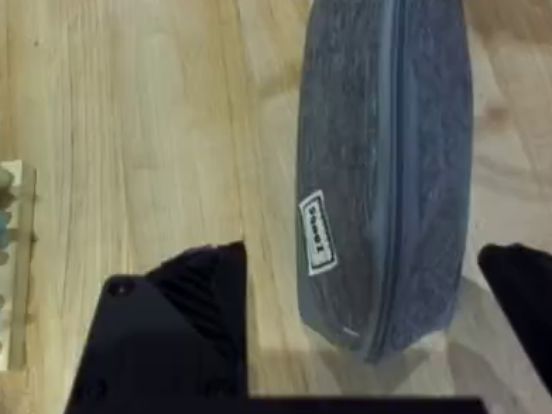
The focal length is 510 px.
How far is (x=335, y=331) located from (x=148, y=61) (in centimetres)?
22.0

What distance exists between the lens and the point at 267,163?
1.003 feet

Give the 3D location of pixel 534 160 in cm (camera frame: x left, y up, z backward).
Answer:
(-13.9, 2.5, -28.7)

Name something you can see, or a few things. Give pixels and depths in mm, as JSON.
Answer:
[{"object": "soft grey-blue fabric pouch", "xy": [386, 142], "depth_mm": 199}, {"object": "pale wooden bench", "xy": [151, 126], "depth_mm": 324}]

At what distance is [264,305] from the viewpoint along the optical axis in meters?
0.277

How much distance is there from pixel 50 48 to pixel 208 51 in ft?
0.383

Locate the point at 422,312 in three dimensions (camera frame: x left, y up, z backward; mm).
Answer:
(-64, -47, -229)

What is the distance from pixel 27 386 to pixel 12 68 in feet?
0.715

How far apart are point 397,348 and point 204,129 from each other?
0.174m

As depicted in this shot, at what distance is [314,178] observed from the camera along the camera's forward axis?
0.239 meters

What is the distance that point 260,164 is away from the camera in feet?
1.004

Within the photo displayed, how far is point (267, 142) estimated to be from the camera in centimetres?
31.1

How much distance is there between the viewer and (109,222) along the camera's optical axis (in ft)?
1.002

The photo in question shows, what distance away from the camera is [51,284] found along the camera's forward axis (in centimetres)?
29.6

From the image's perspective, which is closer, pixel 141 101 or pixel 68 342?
pixel 68 342

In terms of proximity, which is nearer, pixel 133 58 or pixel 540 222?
pixel 540 222

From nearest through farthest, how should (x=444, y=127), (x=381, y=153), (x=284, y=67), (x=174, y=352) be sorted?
(x=174, y=352)
(x=381, y=153)
(x=444, y=127)
(x=284, y=67)

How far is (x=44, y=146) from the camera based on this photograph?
0.330 meters
